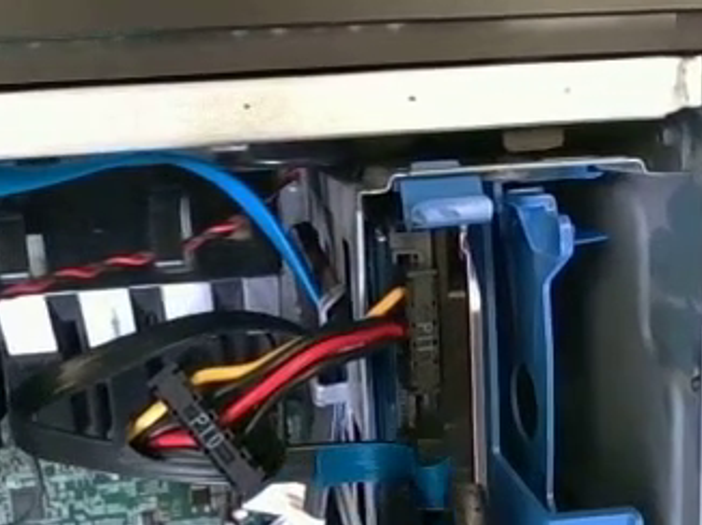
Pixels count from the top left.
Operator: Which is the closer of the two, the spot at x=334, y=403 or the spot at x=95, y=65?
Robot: the spot at x=95, y=65
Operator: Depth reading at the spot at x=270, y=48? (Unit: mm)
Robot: about 143 mm
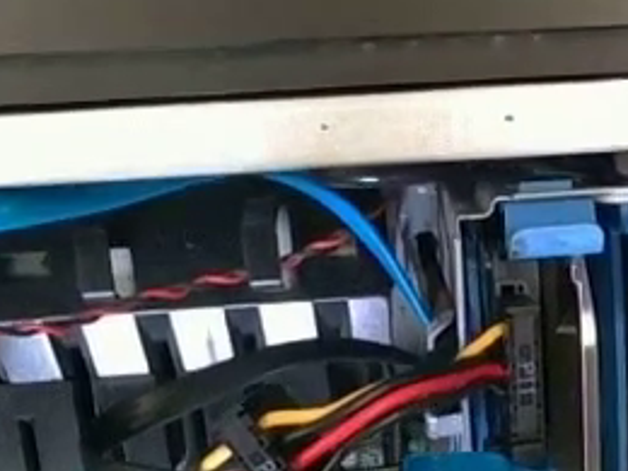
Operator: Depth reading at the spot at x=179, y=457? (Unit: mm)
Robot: about 241 mm
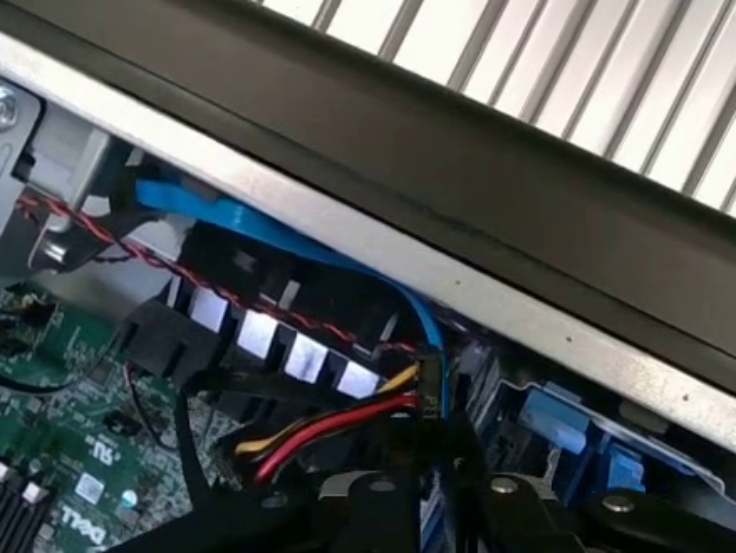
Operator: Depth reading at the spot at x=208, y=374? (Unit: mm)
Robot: about 245 mm
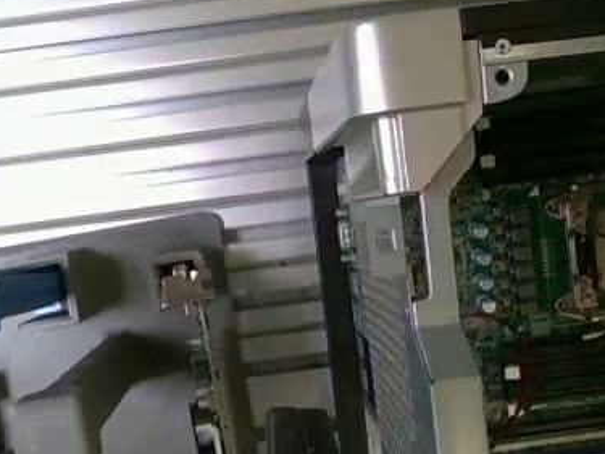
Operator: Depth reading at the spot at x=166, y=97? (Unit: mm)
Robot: about 370 mm
